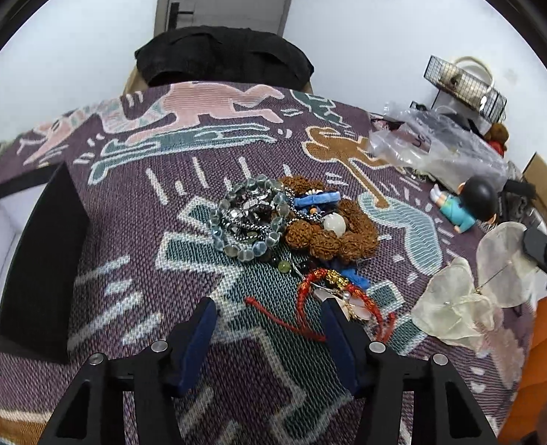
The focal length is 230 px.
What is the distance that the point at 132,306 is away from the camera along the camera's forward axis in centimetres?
11.0

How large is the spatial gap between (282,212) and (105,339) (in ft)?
0.444

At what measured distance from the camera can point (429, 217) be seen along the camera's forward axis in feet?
0.802

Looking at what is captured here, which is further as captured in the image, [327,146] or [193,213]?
[327,146]

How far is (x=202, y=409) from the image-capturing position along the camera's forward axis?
0.264ft

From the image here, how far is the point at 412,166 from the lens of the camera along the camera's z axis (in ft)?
0.891

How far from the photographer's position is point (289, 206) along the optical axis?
0.160 metres

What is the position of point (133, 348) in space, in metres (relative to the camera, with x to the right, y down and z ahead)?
(-0.076, 0.067, 0.093)

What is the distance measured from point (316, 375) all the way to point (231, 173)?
0.602 ft

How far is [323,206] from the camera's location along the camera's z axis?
168 mm

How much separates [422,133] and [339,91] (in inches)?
33.22

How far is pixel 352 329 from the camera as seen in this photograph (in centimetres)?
8.4

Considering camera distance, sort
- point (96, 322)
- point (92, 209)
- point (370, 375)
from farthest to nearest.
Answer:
point (92, 209)
point (96, 322)
point (370, 375)

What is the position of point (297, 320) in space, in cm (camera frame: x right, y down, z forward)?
(1.5, 5.8, 12.7)

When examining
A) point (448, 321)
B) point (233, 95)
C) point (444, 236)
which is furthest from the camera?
point (233, 95)

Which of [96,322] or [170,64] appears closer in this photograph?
[96,322]

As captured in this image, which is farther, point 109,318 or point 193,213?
point 193,213

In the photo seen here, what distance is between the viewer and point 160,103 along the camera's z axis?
299 millimetres

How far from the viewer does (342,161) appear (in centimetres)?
28.1

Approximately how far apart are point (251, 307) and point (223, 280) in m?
0.025

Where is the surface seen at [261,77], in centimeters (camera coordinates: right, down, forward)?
(-2.8, -37.0, 49.4)

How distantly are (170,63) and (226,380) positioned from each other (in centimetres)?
58.6

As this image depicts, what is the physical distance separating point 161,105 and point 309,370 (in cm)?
38.7
